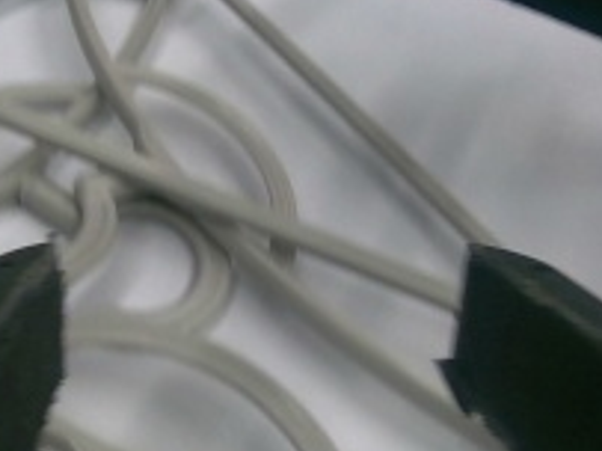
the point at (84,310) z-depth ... 21.0 cm
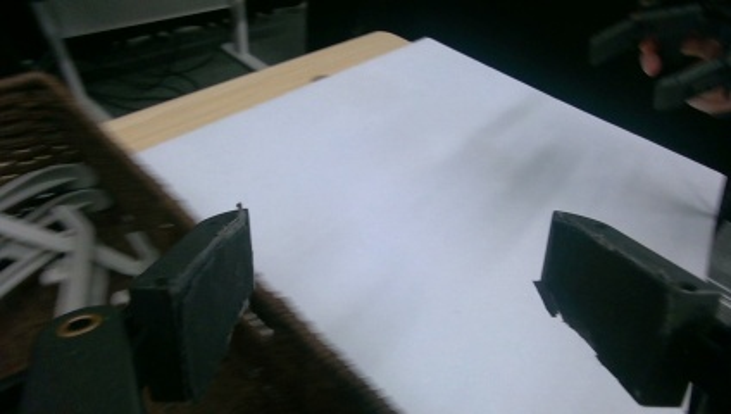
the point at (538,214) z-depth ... 40.7 cm
